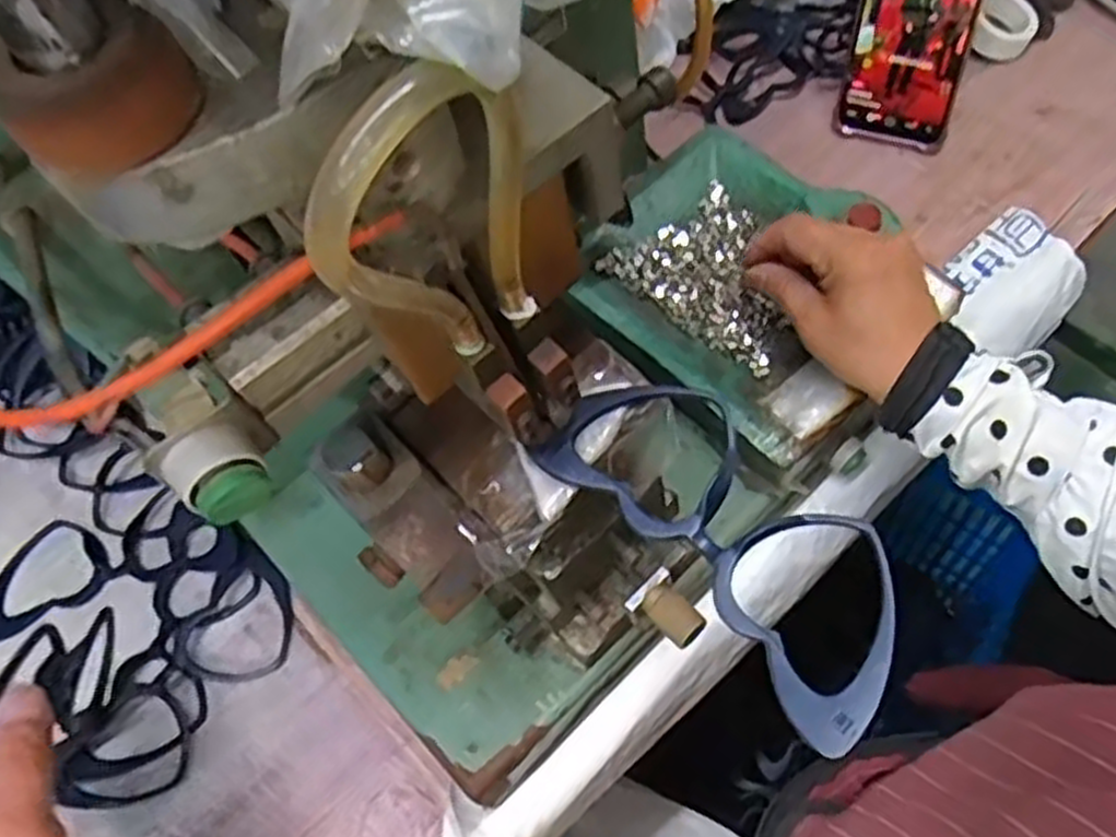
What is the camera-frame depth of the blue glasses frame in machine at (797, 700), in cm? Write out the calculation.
Opposite edges: (584, 396), (881, 703)
Actual size across the view ≈ 14.2 cm
Apparent size = √((881 − 584)² + (703 − 396)²) = 427 px
Focal length ≈ 870 px
Distance from the camera = focal length × actual size / apparent size = 870 × 14.2 / 427 = 28.9 cm
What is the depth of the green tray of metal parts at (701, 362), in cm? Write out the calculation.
Opposite edges: (707, 128), (788, 465)
Actual size across the view ≈ 19.7 cm
Apparent size = √((788 − 707)² + (465 − 128)²) = 347 px
Distance from the camera = focal length × actual size / apparent size = 870 × 19.7 / 347 = 49.4 cm
